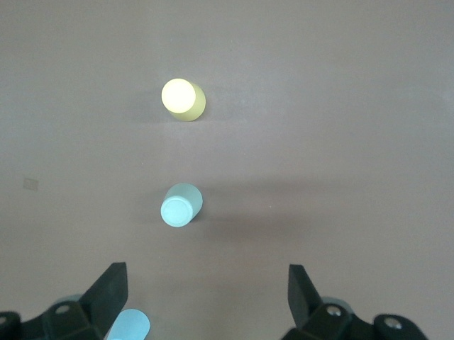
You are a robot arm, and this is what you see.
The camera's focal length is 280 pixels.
### Tell me the along-axis distance from the gripper's tips to the blue cup at (181, 205). Round it. Tell me briefly.
Roughly 12in ahead of the tips.

### Should the TCP slide left or right to align with the blue cup at (181, 205)? Answer in a sentence.
That's left.

